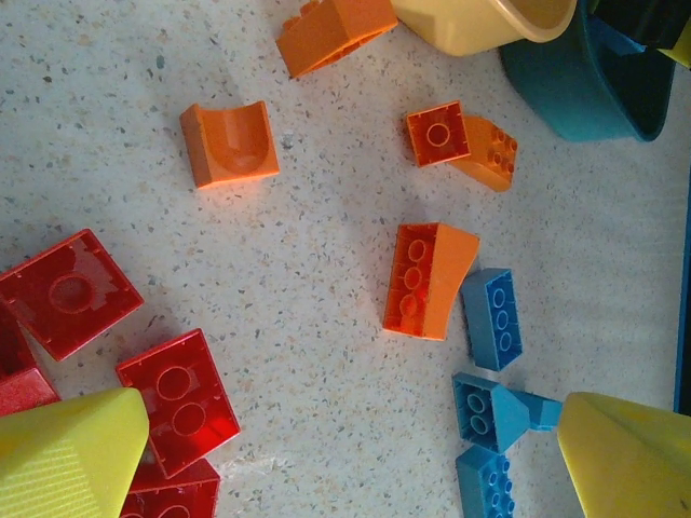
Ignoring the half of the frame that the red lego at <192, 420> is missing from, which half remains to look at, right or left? left
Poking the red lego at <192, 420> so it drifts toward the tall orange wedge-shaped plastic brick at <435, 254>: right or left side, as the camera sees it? left
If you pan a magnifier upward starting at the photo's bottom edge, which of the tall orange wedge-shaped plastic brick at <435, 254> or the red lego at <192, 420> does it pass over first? the red lego
